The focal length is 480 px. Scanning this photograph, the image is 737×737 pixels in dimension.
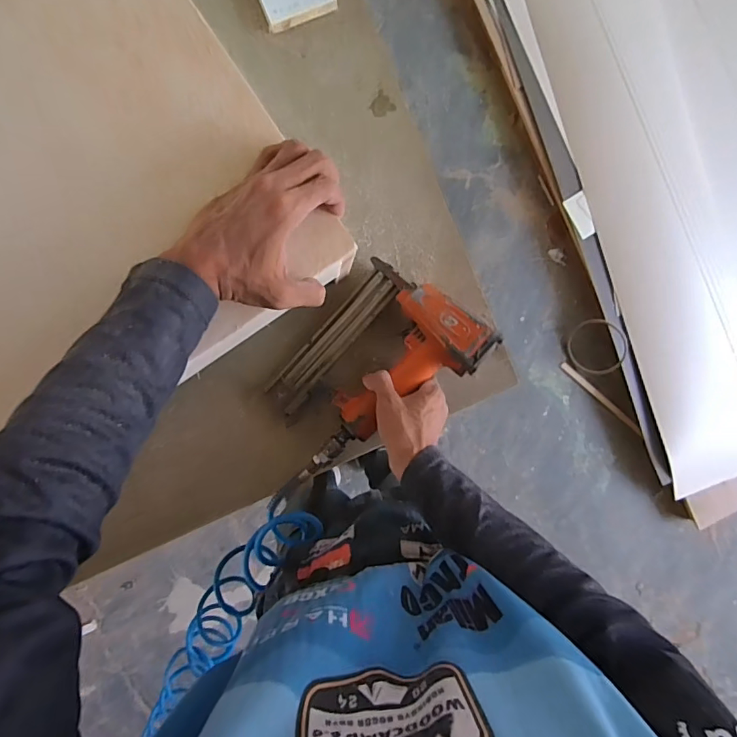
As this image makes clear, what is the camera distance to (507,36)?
128.5 centimetres

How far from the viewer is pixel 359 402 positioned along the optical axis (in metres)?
0.537

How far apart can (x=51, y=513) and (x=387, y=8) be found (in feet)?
4.902

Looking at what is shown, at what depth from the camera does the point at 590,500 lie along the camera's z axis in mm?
1445

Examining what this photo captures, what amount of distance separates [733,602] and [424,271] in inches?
63.72

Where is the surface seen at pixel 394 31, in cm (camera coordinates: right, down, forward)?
(7.3, -93.0, 131.3)

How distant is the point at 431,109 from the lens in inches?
52.81

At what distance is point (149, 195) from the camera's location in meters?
0.398

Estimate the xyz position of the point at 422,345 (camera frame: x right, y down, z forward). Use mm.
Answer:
(62, -26, 544)

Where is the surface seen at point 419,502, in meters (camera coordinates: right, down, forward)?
(0.052, 0.137, 0.487)

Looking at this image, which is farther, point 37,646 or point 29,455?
point 29,455

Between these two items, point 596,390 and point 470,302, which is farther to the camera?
point 596,390

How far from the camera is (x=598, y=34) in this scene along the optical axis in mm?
1241

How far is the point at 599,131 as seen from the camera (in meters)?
1.326

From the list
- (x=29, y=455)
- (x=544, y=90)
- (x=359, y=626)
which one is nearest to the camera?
(x=29, y=455)

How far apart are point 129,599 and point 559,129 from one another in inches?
69.12

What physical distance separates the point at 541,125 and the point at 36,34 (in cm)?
125.7

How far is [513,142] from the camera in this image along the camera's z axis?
1350 mm

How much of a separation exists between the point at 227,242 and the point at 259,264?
2.8 centimetres

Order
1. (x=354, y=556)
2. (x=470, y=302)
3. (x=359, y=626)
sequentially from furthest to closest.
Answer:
1. (x=470, y=302)
2. (x=354, y=556)
3. (x=359, y=626)

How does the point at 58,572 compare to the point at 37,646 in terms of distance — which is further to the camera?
the point at 58,572

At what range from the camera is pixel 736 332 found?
1.335m

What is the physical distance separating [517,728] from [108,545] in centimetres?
48.8
